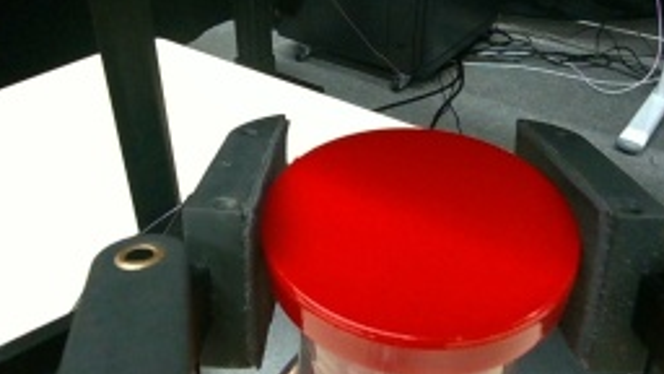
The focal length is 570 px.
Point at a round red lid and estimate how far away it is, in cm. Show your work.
Position in the image: (421, 235)
Edges: (265, 251), (579, 251)
Span in the image = 579 - 265 = 314 px
Real span ≈ 4.1 cm
Depth = focal length × real span / span in the image = 570 × 4.1 / 314 = 7.4 cm
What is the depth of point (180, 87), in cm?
50.5
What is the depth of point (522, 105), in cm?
176.2
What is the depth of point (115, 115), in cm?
25.1
